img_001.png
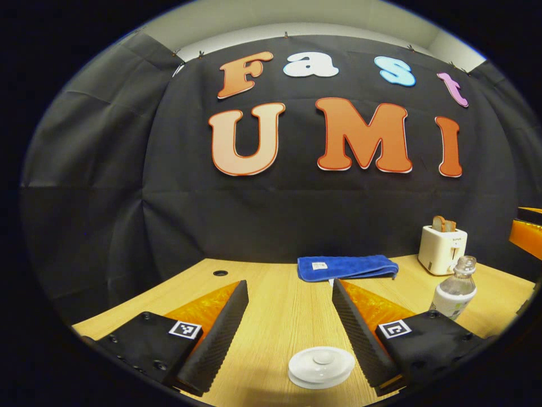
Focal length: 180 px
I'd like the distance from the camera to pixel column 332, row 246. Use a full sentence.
Pixel column 332, row 246 sits 0.653 metres from the camera.

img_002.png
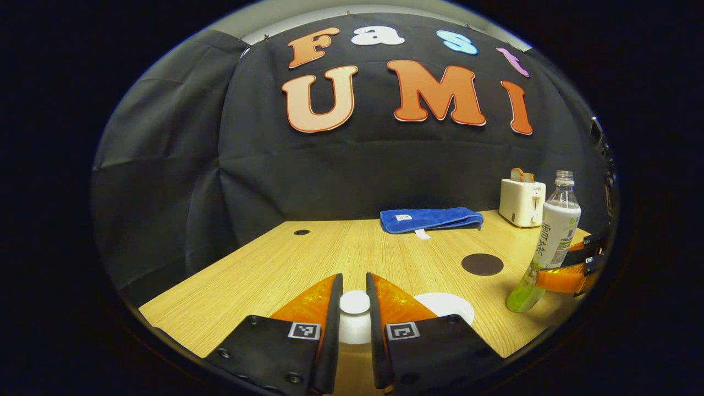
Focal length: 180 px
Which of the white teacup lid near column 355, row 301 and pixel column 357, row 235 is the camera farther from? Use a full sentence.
Of the two, the white teacup lid near column 355, row 301 and pixel column 357, row 235, the farther is pixel column 357, row 235.

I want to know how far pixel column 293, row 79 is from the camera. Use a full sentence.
Measured from the camera, pixel column 293, row 79 is 0.552 metres away.

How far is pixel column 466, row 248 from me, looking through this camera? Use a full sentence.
Looking through the camera, pixel column 466, row 248 is about 0.386 metres away.

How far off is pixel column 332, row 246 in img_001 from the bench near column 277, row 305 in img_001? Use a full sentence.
The segment joining the bench near column 277, row 305 in img_001 and pixel column 332, row 246 in img_001 has a length of 0.352 metres.

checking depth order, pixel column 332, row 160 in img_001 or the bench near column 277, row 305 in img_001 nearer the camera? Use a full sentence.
Between pixel column 332, row 160 in img_001 and the bench near column 277, row 305 in img_001, the one more in the foreground is the bench near column 277, row 305 in img_001.

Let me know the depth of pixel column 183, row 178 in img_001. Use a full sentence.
Pixel column 183, row 178 in img_001 appears at a camera distance of 0.711 metres.

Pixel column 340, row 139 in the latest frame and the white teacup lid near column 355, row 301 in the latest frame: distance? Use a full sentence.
The straight-line distance between pixel column 340, row 139 in the latest frame and the white teacup lid near column 355, row 301 in the latest frame is 0.630 metres.

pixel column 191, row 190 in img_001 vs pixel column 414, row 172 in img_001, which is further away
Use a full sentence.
Looking at pixel column 191, row 190 in img_001 and pixel column 414, row 172 in img_001, the one further back is pixel column 191, row 190 in img_001.

